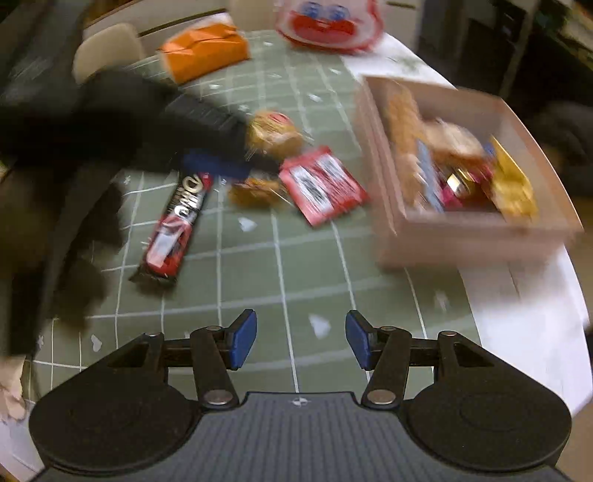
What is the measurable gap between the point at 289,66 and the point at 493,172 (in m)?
0.366

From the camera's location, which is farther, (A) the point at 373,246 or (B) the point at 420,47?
(B) the point at 420,47

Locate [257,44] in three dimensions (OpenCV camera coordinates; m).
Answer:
(-0.091, -0.443, 0.469)

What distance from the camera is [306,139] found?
29.3 cm

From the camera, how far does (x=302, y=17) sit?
1.215 feet

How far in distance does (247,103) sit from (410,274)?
1.006 ft

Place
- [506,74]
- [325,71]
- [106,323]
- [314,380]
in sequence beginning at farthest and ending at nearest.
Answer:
1. [506,74]
2. [325,71]
3. [106,323]
4. [314,380]

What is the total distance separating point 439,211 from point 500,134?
221 mm

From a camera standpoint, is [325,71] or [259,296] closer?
[259,296]

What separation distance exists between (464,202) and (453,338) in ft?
0.659

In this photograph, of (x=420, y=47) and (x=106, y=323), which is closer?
(x=106, y=323)

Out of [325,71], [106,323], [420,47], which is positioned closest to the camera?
[106,323]

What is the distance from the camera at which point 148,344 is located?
76 mm

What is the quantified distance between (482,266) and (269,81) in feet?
1.262

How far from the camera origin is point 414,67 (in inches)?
15.29

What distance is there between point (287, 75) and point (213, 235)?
0.307m

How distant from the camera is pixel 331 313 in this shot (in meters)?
0.198

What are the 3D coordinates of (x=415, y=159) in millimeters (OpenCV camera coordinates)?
(89, -70, 192)

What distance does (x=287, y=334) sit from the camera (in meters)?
0.193

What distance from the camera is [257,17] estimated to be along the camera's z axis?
0.810 meters

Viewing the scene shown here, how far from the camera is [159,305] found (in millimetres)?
205

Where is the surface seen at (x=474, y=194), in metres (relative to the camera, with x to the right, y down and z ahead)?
(0.175, -0.056, 0.233)

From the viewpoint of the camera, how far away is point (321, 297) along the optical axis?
0.671ft
